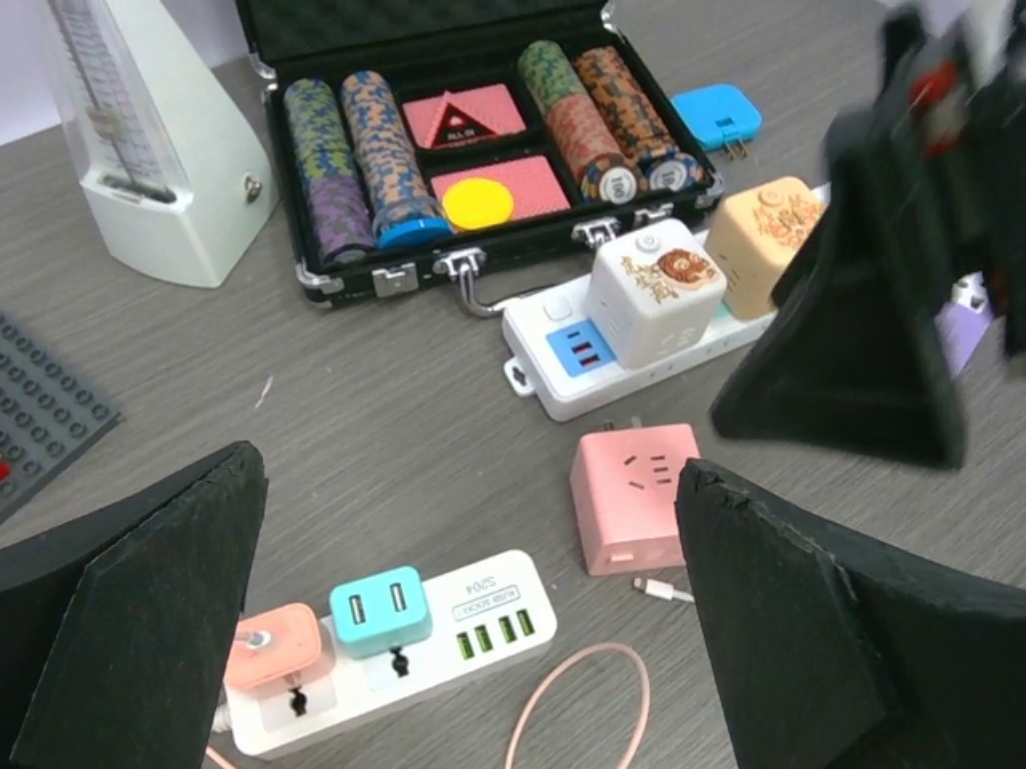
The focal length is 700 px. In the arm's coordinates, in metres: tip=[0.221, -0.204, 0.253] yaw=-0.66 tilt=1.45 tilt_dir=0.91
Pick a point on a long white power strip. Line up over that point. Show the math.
Long white power strip: pixel (491, 609)
Where the gripper would land: (473, 669)
Gap right in the image ≈ 0.008 m
Gap up in the image ≈ 0.028 m
Image right, in the arm's axes = (cos(yaw), sin(yaw)) = (cos(-0.66), sin(-0.66)) = (0.790, -0.613)
Image up, in the arm's axes = (-sin(yaw), cos(yaw)) = (0.613, 0.790)
Move = gap right × image right + gap up × image up = 0.008 × (0.790, -0.613) + 0.028 × (0.613, 0.790) = (0.023, 0.017) m
Goal = tip + move = (0.221, -0.204) + (0.023, 0.017) = (0.244, -0.187) m
Distance to move = √(0.023² + 0.017²) = 0.029 m
Lined up before the move (within 0.02 m)? 0.029 ≥ 0.02, so no
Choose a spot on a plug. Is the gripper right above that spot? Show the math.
Plug: pixel (627, 460)
Where the gripper would land: (473, 669)
Gap right in the image ≈ 0.077 m
Gap up in the image ≈ 0.094 m
Image right, in the arm's axes = (cos(yaw), sin(yaw)) = (cos(-0.66), sin(-0.66)) = (0.790, -0.613)
Image up, in the arm's axes = (-sin(yaw), cos(yaw)) = (0.613, 0.790)
Move = gap right × image right + gap up × image up = 0.077 × (0.790, -0.613) + 0.094 × (0.613, 0.790) = (0.118, 0.027) m
Goal = tip + move = (0.221, -0.204) + (0.118, 0.027) = (0.339, -0.177) m
Distance to move = √(0.118² + 0.027²) = 0.121 m
Lined up (within 0.02 m)? 0.121 ≥ 0.02, so no
